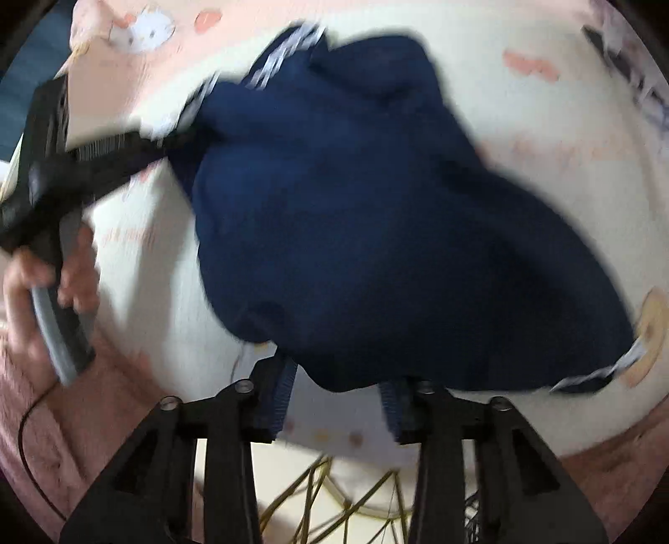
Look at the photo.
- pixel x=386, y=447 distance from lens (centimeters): 10.5
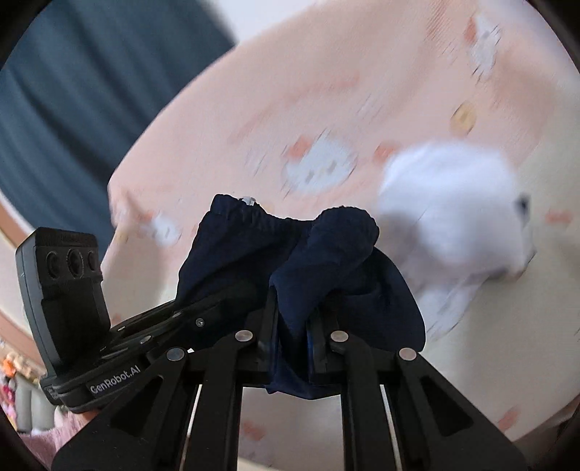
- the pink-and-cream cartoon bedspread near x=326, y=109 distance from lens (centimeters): 40.3
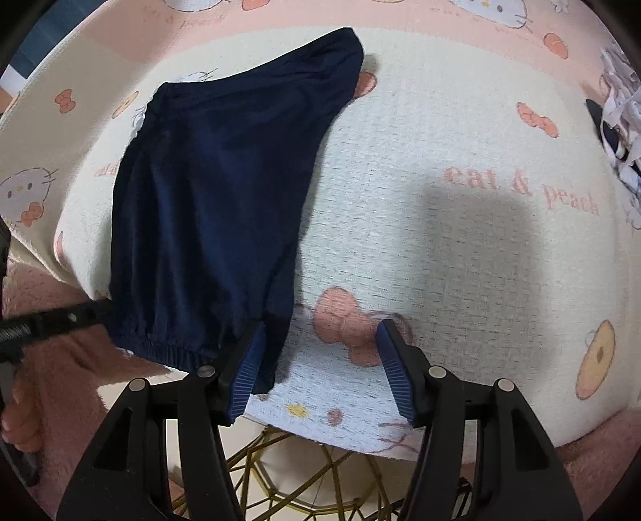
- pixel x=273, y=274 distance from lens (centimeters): 15.0
